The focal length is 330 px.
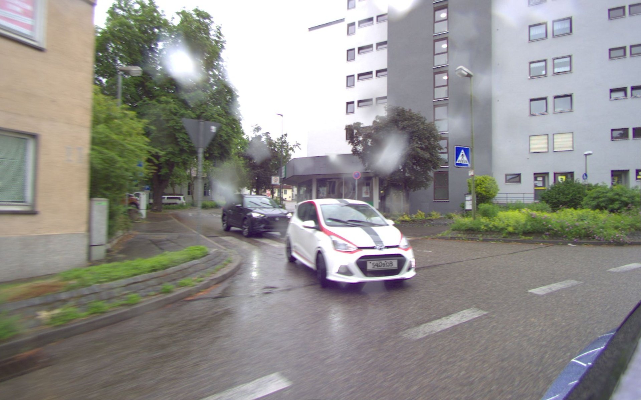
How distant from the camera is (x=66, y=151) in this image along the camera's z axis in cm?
701

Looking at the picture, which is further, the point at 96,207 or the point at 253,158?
the point at 253,158

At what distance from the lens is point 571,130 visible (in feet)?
78.3

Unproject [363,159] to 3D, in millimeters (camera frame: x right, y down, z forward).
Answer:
(3026, -2301, 21417)

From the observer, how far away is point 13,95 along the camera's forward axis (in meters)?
6.25

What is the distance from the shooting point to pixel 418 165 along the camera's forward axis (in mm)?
20097

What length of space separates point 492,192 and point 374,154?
981 cm

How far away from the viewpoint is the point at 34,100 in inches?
257

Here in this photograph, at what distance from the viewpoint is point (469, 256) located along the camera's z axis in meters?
8.49

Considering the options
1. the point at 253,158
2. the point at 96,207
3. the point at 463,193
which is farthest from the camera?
the point at 253,158

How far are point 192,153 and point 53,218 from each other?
17.7m

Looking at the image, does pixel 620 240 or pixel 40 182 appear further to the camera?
pixel 620 240

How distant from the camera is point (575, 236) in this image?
10.5 metres

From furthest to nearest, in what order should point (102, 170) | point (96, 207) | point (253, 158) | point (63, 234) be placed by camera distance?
point (253, 158), point (102, 170), point (96, 207), point (63, 234)

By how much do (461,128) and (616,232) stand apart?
58.8ft

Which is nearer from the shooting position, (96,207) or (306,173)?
(96,207)

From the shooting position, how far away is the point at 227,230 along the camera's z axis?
1506 centimetres

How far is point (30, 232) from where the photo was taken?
6.44 m

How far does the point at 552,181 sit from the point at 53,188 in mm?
28675

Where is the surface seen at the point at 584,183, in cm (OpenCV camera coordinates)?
(1603, -75, 1984)

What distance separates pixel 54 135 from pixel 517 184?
2777cm

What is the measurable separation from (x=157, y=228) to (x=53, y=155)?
8.88 meters

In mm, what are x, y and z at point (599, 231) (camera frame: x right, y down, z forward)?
(8967, 1072, 10494)
